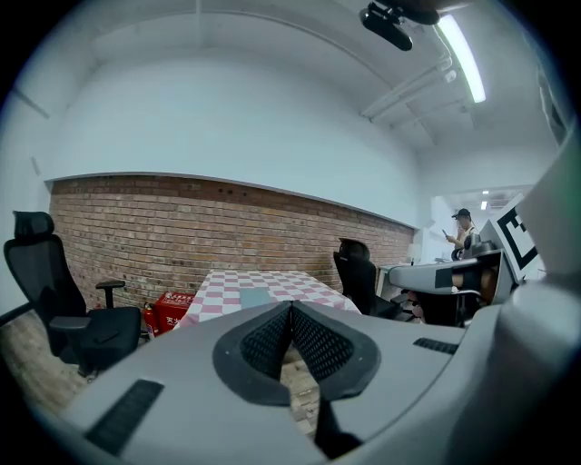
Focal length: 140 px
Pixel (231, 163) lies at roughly 88 cm from the camera.
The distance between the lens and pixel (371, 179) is 142 cm.
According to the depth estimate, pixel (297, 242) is 123 cm from the camera.
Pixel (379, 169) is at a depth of 148 cm.
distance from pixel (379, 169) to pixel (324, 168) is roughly 92 cm
